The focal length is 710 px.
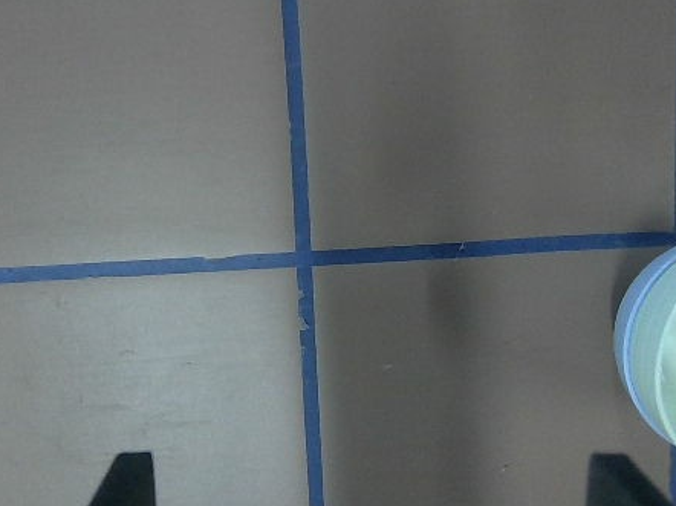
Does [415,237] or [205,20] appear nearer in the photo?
[205,20]

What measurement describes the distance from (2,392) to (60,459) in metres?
0.06

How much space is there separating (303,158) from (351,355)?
132 mm

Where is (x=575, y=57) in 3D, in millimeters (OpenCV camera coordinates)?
(146, -121, 447)

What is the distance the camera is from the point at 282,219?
450 mm

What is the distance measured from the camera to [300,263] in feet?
1.49

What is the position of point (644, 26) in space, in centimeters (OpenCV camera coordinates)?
(18.8, -13.9, 44.7)

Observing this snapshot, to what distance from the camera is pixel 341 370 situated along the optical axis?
468mm

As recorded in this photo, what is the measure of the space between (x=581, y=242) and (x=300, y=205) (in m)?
0.18

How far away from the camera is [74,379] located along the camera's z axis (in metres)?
0.46

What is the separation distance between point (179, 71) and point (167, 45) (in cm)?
1.7

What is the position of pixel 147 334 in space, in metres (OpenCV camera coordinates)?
(-0.124, 0.053, 0.455)

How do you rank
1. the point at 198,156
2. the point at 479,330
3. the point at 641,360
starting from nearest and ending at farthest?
the point at 641,360 < the point at 198,156 < the point at 479,330

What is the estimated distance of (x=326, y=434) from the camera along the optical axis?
473mm

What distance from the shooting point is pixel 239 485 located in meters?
0.47

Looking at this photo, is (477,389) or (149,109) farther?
(477,389)

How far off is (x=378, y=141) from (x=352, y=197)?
3.9 cm

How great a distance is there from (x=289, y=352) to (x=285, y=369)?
1.2 cm

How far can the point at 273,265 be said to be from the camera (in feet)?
1.49

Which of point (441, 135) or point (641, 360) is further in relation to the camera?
point (441, 135)

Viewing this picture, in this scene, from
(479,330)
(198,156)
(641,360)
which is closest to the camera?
(641,360)

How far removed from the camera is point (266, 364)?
463 millimetres

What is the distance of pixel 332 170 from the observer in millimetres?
448
